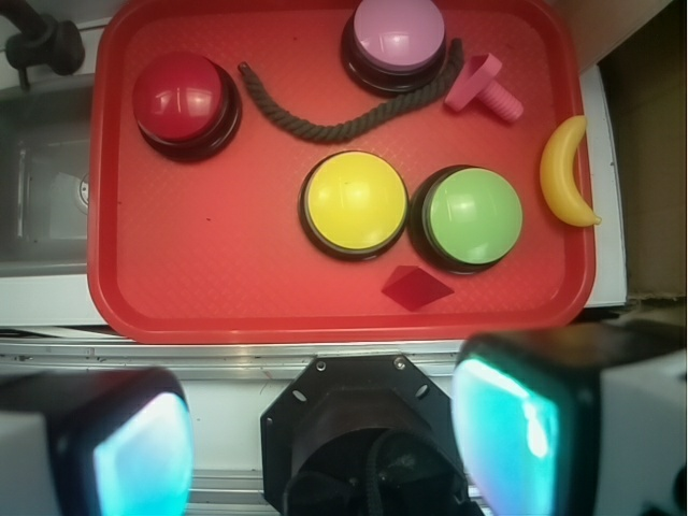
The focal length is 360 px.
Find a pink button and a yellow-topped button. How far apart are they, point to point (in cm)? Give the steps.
Pink button: pixel (398, 37), depth: about 26.0 cm
Yellow-topped button: pixel (355, 203), depth: about 26.2 cm
Offset across the image: about 13.1 cm
Depth offset = 26.2 - 26.0 = 0.2 cm
Distance = sqrt(offset across the image^2 + depth offset^2) = sqrt(13.1^2 + 0.2^2) = 13.1 cm
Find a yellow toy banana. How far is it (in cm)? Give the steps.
Position in the image: (567, 173)
Opposite edges: (559, 126), (573, 226)
Size in pixels = sqrt((573 - 559)^2 + (226 - 126)^2) = 101 px
Actual size: about 8.1 cm
Depth = focal length * actual size / size in pixels = 360 * 8.1 / 101 = 28.9 cm
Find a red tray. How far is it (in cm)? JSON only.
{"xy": [152, 291], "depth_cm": 29.2}
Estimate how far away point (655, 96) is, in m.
0.265
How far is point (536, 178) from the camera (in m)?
0.292
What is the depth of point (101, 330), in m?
0.290
